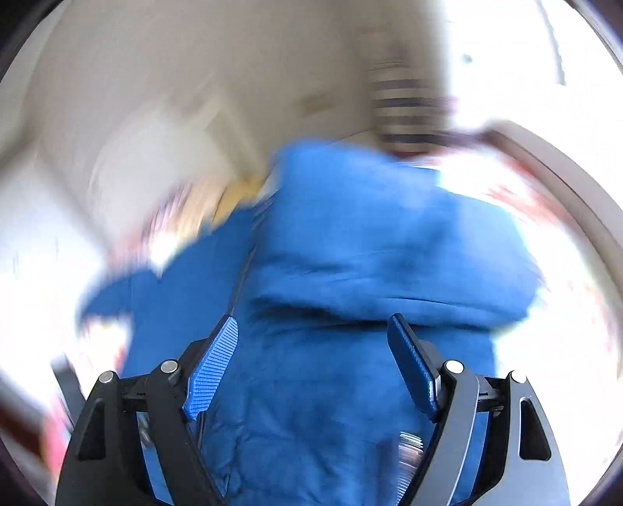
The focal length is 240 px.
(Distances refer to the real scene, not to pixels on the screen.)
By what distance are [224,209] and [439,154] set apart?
88.2 centimetres

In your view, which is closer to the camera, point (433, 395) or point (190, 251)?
point (433, 395)

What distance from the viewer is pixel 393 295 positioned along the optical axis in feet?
0.588

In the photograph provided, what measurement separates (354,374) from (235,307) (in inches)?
6.88

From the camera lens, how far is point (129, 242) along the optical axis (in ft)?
4.301

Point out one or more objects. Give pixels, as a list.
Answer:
- jacket (350,272)

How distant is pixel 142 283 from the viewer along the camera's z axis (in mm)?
422

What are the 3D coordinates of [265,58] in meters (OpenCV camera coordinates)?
(-0.204, -0.844, 0.732)

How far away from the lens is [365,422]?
0.136 metres

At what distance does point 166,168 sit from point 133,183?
1.080 feet

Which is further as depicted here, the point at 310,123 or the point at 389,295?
the point at 310,123

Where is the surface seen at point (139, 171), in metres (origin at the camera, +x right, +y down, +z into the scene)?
(-1.063, -0.538, 1.106)

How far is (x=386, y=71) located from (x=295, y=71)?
0.423 metres

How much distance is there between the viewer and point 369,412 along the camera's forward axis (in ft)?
0.458

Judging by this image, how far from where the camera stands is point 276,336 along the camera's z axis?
0.704ft

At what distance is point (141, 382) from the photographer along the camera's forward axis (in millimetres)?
62

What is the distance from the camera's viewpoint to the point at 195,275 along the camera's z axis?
377 millimetres

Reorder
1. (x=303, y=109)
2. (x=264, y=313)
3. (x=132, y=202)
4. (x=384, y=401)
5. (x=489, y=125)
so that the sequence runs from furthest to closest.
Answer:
(x=132, y=202) > (x=303, y=109) > (x=489, y=125) > (x=264, y=313) > (x=384, y=401)
